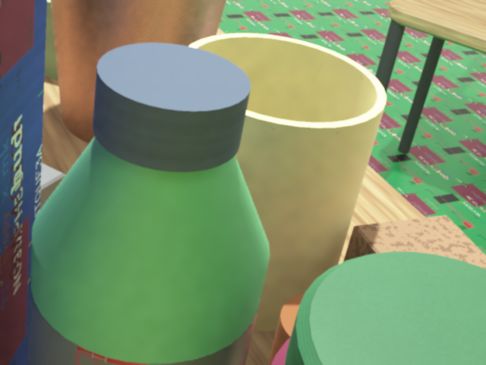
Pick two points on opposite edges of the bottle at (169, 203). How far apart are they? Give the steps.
Actual size ≈ 4.5 cm
Endpoints: (44, 203), (253, 203)
Apparent size = 253 - 44 = 209 px
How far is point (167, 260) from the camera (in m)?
0.15
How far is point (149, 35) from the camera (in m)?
0.33
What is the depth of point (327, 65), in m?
0.29
